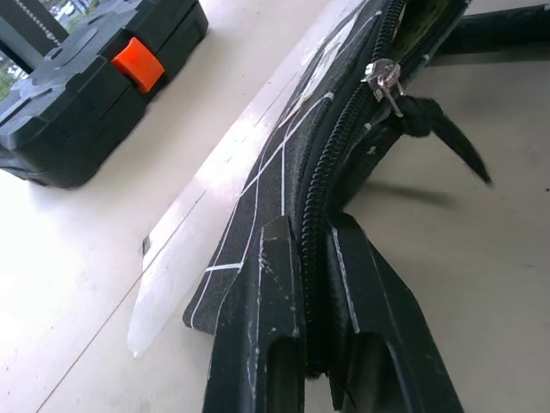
Compute the depth of the spot at pixel (164, 113) in camera coordinates.
1: 1280 millimeters
2: 624 millimeters
3: 305 millimeters
4: 2624 millimeters
3
the depth at the spot at pixel (153, 221)?
1: 85 millimeters
2: 139 millimeters
3: 372 millimeters
4: 227 millimeters
4
Compared with the spot at pixel (490, 353), is the spot at pixel (51, 142) closer to the camera?
1: Yes
2: No
2
Can you tell how far the spot at pixel (272, 274) is from the camera?
1: 36 millimeters
2: 215 millimeters
3: 65 millimeters
4: 119 millimeters
3
Distance from camera to the spot at pixel (67, 266): does it exceed 100 millimeters?
1: Yes
2: No
1
dist the spot at pixel (67, 266) to the spot at pixel (490, 353)?
1: 246 millimeters
2: 358 millimeters
3: 519 millimeters
4: 754 millimeters
1
How far back from the lens is the spot at pixel (522, 309)?
1: 111 millimeters
2: 63 millimeters
1
How far apart, point to point, are the spot at pixel (164, 113) and the spot at pixel (153, 221)?
1: 300 millimeters
2: 472 millimeters
3: 121 millimeters
4: 190 millimeters
3
